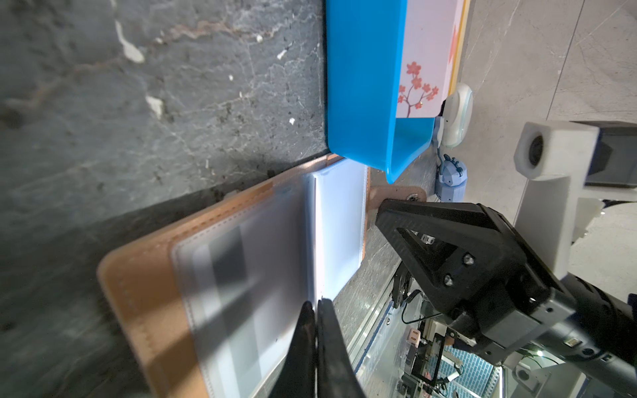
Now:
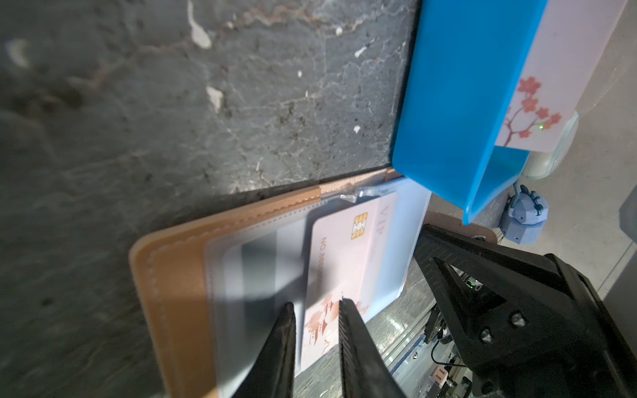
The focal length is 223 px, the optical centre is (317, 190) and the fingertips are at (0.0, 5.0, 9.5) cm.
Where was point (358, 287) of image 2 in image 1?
[322, 267]
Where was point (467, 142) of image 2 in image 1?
[378, 116]
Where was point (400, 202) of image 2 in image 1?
[344, 181]
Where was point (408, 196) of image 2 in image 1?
[349, 175]
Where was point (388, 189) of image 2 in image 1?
[329, 171]
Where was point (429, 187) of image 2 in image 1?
[359, 159]
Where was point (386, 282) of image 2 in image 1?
[343, 257]
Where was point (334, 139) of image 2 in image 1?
[273, 132]
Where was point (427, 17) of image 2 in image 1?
[331, 21]
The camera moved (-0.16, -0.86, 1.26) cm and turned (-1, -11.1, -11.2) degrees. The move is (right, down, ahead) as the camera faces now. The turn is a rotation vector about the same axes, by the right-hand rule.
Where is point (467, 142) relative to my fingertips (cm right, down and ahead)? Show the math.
In image 1: (378, 116)
Lens distortion: small
Without the rotation = (378, 116) rotated by (1, 11.1, 11.2) degrees = (443, 124)
Disparity in x = 443 - 467 = -24 px
Pixels from centre = 443 - 317 = 126 px
Depth = (focal length × move right - pixels from centre × move ahead) / disparity = (223 × (-0.16) - 126 × 1.26) / (-24) = (-35.68 - 158.76) / (-24) = -194.44 / (-24) = 8.1 cm
Right of the camera ≈ 5.5 cm
Down from the camera ≈ -1.6 cm
Offset = (right, down, depth) - fingertips = (5.5, -1.6, 8.1) - (0.0, 5.0, 9.5) = (5.5, -6.6, -1.4) cm
Is that point where the fingertips would close? no
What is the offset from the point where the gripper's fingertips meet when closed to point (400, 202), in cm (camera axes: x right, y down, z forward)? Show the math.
In image 1: (344, 181)
Lens distortion: small, but non-square pixels can throw off triangulation
Depth ≈ 11.8 cm
Right of the camera = (x - centre x) × depth / focal length = (400 - 317) × 11.8 / 223 = 4.4 cm
Down from the camera = (y - centre y) × depth / focal length = (202 - 190) × 11.8 / 223 = 0.6 cm
Offset = (right, down, depth) - fingertips = (4.4, 0.6, 11.8) - (0.0, 5.0, 9.5) = (4.4, -4.4, 2.3) cm
Is that point where the fingertips would close? no
